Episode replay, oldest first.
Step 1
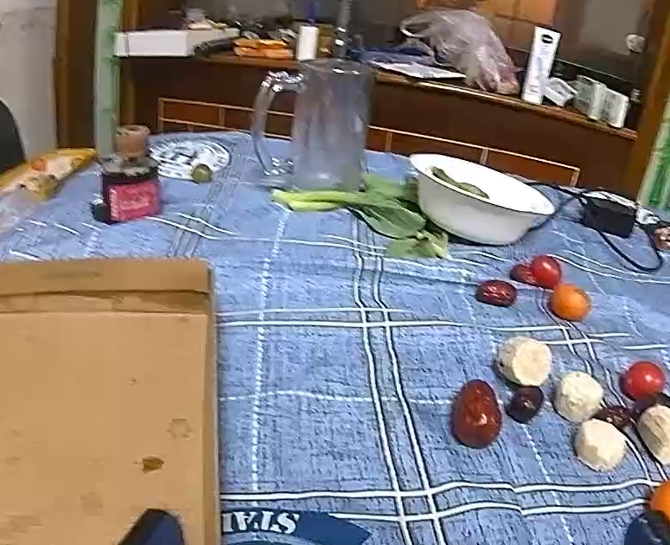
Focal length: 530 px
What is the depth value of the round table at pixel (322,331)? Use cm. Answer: about 35.4 cm
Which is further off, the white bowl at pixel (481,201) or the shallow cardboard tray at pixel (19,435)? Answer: the white bowl
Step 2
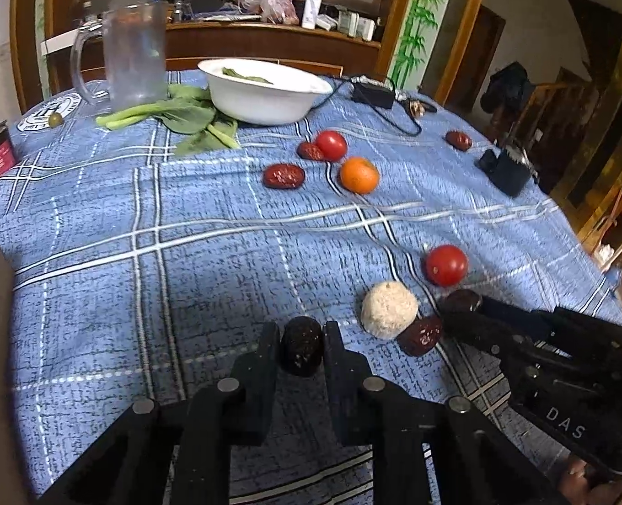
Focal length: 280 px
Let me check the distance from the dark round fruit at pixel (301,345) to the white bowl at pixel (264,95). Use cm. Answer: about 22.7 cm
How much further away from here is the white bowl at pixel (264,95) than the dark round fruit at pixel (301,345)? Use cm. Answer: about 12.3 cm
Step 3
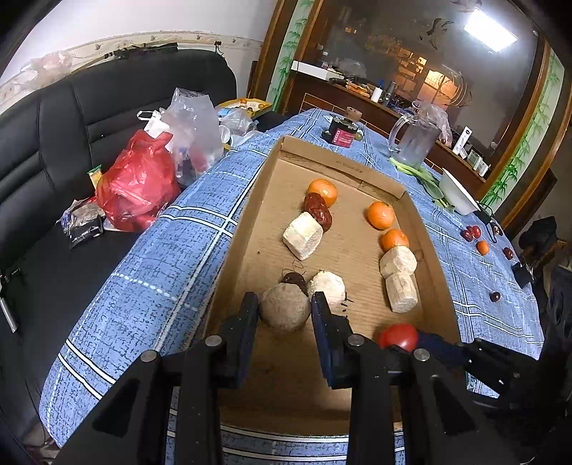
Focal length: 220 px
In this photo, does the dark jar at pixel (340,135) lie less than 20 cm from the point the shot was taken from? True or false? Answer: false
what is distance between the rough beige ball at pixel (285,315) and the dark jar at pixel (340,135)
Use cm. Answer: about 39.8 cm
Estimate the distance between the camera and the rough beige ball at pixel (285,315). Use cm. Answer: about 11.1 cm
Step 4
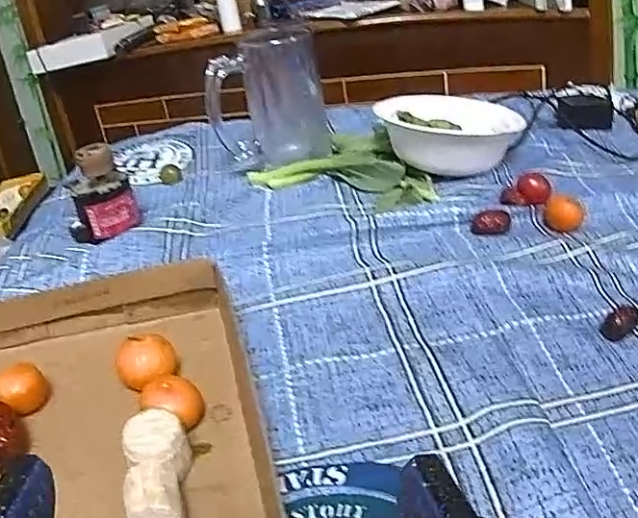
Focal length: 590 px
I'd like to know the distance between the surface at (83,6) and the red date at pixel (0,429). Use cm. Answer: about 135.5 cm
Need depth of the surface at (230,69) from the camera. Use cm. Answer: about 56.0 cm
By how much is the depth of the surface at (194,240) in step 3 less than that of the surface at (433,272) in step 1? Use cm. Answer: 25.6 cm
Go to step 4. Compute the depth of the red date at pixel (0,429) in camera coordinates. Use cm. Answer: about 27.8 cm
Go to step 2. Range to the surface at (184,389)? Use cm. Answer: about 10.8 cm
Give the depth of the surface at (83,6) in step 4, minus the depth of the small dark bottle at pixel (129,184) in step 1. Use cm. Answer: 86.4 cm
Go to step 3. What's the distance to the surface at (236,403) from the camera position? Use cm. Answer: about 10.4 cm
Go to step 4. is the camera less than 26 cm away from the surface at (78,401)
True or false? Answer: false
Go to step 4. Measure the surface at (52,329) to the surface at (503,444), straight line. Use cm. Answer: about 30.7 cm
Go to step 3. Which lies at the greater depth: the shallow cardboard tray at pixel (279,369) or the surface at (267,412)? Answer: the shallow cardboard tray at pixel (279,369)
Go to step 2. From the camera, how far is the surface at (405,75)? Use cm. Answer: about 88.9 cm
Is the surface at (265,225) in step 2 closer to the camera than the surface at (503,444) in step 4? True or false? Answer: true
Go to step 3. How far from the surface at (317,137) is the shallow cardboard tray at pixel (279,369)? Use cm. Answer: about 40.1 cm
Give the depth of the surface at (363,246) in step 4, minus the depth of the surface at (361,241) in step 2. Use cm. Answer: 27.3 cm
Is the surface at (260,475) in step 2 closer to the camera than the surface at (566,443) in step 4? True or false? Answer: true
